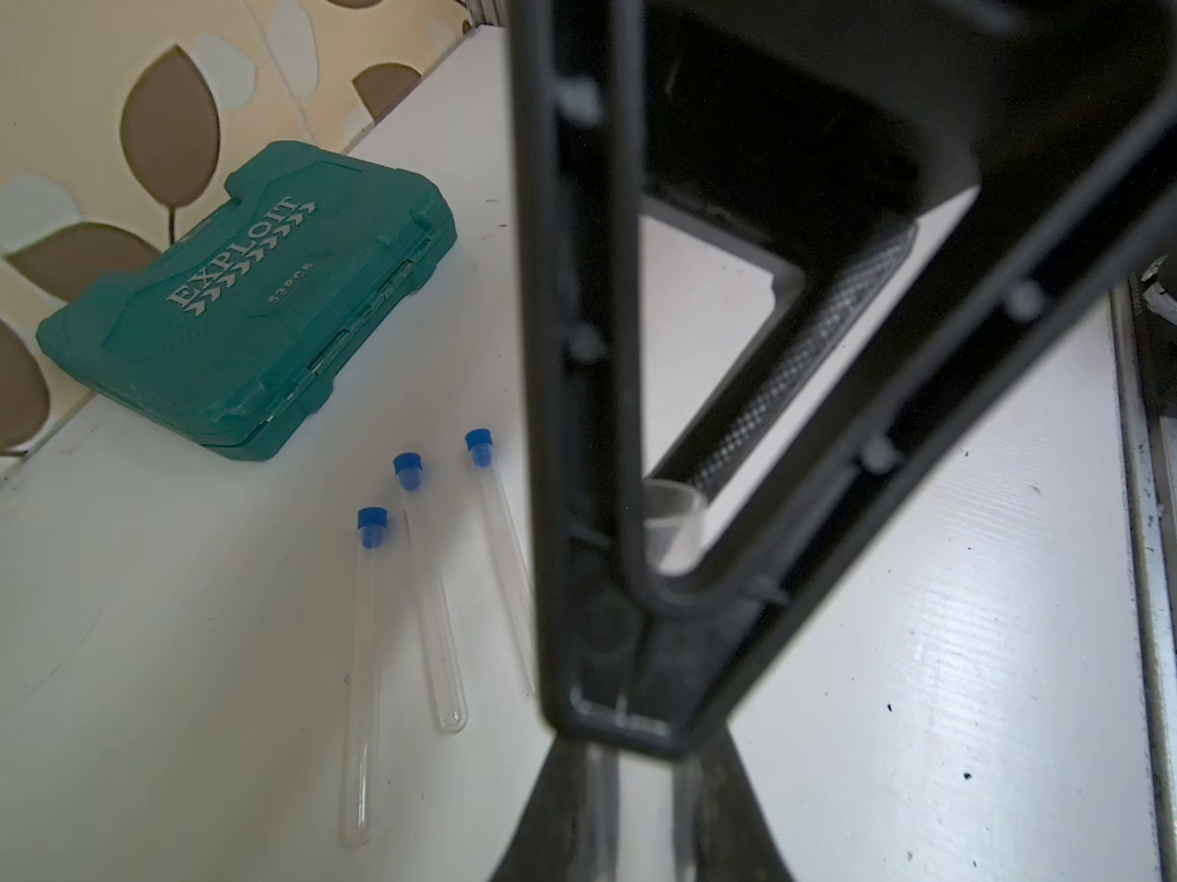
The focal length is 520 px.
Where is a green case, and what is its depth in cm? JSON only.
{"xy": [246, 304], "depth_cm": 35.7}
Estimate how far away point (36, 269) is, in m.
0.375
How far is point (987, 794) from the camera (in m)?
0.242
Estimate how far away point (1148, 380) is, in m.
0.342
